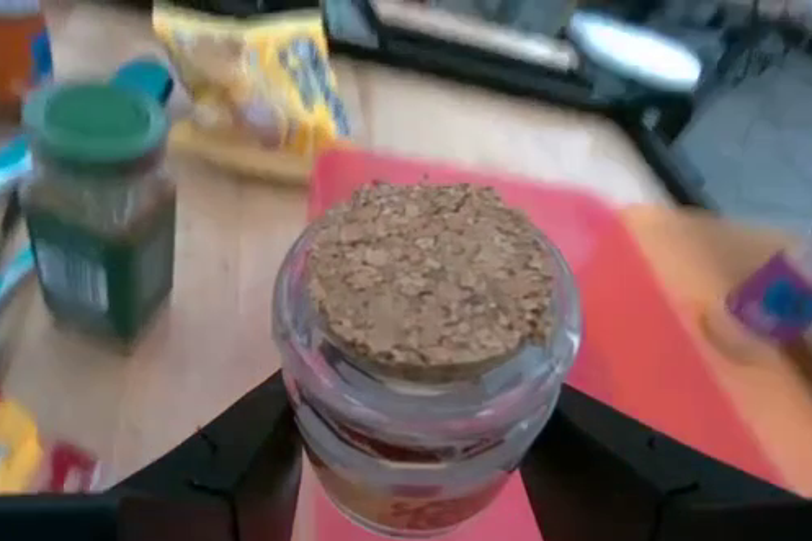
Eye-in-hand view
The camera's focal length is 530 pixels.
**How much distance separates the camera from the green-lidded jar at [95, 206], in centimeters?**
18.1

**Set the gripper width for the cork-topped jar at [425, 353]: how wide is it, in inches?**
1.6

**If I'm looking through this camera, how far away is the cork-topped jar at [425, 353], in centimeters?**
6.0

